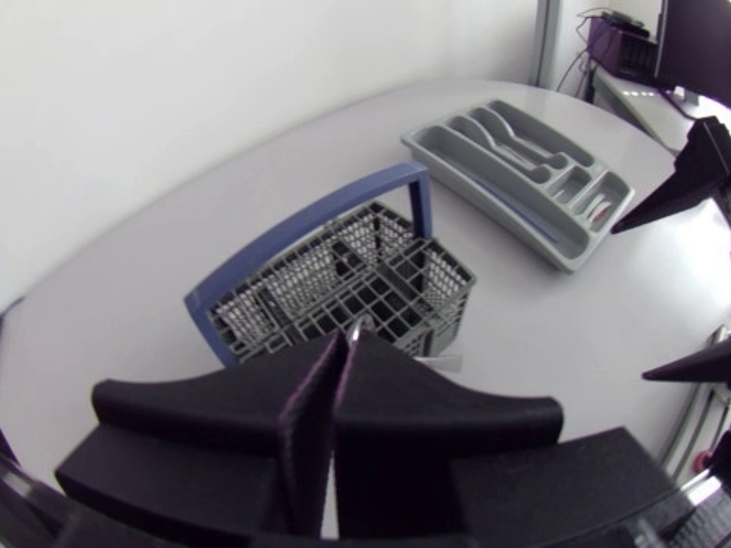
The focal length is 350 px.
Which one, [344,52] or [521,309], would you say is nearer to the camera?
[521,309]

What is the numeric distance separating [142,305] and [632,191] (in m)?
0.855

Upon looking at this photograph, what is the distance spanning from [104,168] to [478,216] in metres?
0.693

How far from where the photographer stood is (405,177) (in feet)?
0.829

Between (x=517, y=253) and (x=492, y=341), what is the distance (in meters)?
0.147

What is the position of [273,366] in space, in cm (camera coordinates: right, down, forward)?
(-2.2, 2.2, 7.7)

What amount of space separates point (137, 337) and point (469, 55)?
1.137 metres

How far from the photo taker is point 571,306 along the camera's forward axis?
1.309 feet

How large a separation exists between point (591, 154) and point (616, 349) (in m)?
0.374

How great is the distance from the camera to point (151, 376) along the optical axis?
388 mm

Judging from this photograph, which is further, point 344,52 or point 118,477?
point 344,52

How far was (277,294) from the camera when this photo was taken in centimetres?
31.1

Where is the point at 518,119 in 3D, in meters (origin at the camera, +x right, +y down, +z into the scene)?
(0.320, -0.315, 0.614)

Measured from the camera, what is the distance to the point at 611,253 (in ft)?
1.447

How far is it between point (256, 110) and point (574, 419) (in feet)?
2.532

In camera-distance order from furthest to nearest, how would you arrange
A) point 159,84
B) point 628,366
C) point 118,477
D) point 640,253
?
point 159,84 → point 640,253 → point 628,366 → point 118,477

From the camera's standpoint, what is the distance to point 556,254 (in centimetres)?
40.7

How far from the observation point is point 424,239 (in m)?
0.327

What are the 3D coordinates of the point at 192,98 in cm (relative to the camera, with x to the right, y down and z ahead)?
(-33.6, -33.5, 54.4)

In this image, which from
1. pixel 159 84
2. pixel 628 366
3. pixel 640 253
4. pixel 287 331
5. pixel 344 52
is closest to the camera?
pixel 287 331

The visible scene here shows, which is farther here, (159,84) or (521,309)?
(159,84)

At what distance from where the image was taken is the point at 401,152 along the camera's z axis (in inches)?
24.56

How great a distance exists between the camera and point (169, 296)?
46.8 centimetres
